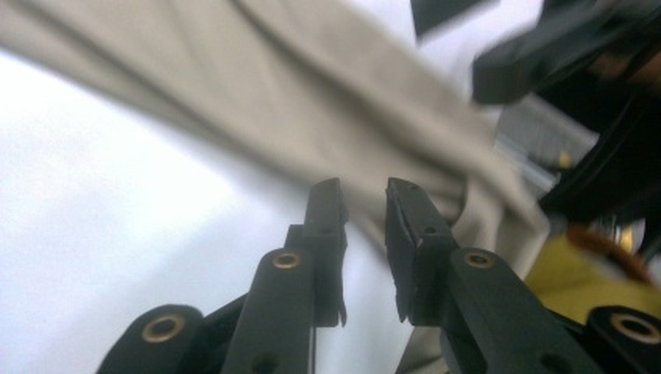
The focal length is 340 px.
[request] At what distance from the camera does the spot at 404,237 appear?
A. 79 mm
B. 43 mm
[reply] A
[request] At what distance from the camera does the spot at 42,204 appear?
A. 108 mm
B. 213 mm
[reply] A
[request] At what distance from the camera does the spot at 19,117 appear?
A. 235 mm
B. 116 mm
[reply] B
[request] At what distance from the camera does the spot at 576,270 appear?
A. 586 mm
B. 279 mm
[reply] B
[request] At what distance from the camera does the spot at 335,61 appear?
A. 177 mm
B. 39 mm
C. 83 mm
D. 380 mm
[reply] A
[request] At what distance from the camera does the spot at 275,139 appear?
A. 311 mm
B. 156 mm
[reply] B
